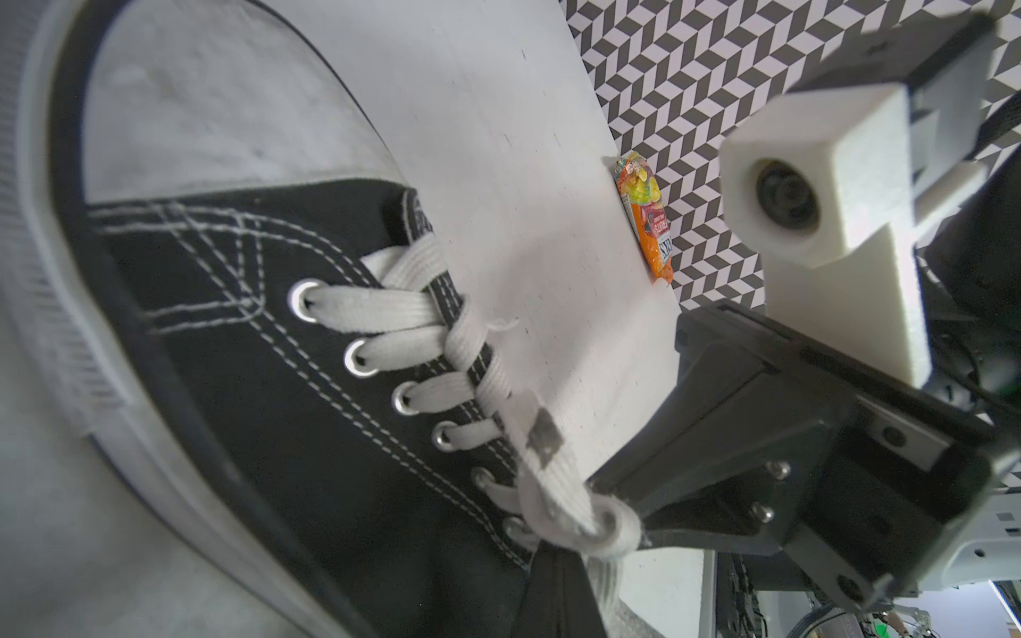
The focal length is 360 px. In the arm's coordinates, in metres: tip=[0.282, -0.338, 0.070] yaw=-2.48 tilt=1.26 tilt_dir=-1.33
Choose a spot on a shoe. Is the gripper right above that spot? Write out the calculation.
Shoe: pixel (253, 335)
Spot straight below the gripper: (535, 539)
Error right in the image ≈ -0.073 m
Error up in the image ≈ 0.027 m
Image right, in the arm's axes = (cos(yaw), sin(yaw)) = (cos(-2.48), sin(-2.48)) = (-0.789, -0.614)
Image up, in the arm's axes = (-sin(yaw), cos(yaw)) = (0.614, -0.789)
Move = error right × image right + error up × image up = -0.073 × (-0.789, -0.614) + 0.027 × (0.614, -0.789) = (0.074, 0.024) m
Target = tip + move = (0.282, -0.338) + (0.074, 0.024) = (0.356, -0.314) m
Distance to move = √(0.074² + 0.024²) = 0.078 m
Lined up (within 0.02 m)? 0.078 ≥ 0.02, so no
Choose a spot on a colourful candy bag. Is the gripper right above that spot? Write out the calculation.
Colourful candy bag: pixel (636, 182)
Spot straight below the gripper: (535, 539)
Error right in the image ≈ 0.200 m
Error up in the image ≈ 0.372 m
Image right, in the arm's axes = (cos(yaw), sin(yaw)) = (cos(-2.48), sin(-2.48)) = (-0.789, -0.614)
Image up, in the arm's axes = (-sin(yaw), cos(yaw)) = (0.614, -0.789)
Move = error right × image right + error up × image up = 0.200 × (-0.789, -0.614) + 0.372 × (0.614, -0.789) = (0.071, -0.416) m
Target = tip + move = (0.282, -0.338) + (0.071, -0.416) = (0.353, -0.754) m
Distance to move = √(0.071² + (-0.416)²) = 0.422 m
Lined up (within 0.02 m)? 0.422 ≥ 0.02, so no
